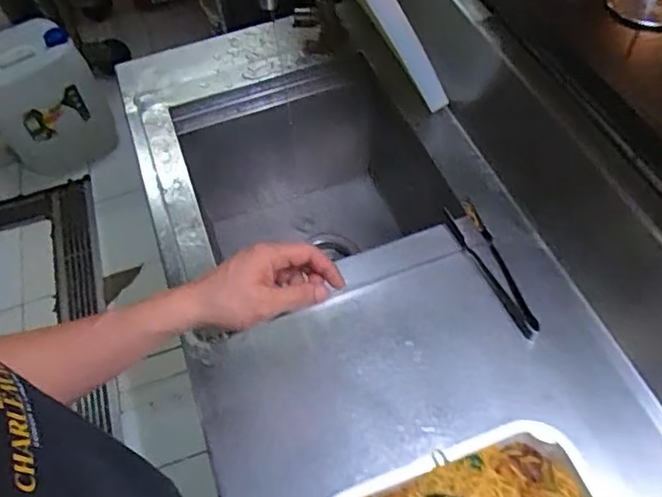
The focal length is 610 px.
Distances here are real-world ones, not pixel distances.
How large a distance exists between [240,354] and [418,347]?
19.3 centimetres

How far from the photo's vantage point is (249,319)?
509 millimetres

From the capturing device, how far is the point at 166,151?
85.8 centimetres

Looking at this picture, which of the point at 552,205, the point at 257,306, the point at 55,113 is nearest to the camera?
the point at 257,306

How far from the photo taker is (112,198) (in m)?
2.091

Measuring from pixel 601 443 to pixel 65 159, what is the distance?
1.909m

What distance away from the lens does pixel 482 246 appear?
715mm

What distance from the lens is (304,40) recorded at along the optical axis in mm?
978

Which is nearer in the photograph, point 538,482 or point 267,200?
point 538,482

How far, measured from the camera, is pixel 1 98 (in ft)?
6.254

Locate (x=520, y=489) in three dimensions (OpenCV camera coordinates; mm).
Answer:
(159, 202, 513)

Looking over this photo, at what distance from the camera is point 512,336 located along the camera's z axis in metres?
0.649

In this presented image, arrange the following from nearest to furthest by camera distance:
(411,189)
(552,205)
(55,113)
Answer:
(552,205), (411,189), (55,113)

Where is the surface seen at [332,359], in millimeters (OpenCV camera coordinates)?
(2, 120, 661)

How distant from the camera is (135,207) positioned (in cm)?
208.9

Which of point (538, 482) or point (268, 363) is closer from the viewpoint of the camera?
point (538, 482)

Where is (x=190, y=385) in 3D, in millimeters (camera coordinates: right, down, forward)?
(-147, 143, 641)

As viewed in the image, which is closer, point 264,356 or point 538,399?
point 538,399

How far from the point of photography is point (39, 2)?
2047 mm

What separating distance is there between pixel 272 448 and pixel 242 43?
670 mm

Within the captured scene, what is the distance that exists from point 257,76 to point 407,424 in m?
0.592

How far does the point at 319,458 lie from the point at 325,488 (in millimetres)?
29

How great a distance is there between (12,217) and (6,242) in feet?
0.302
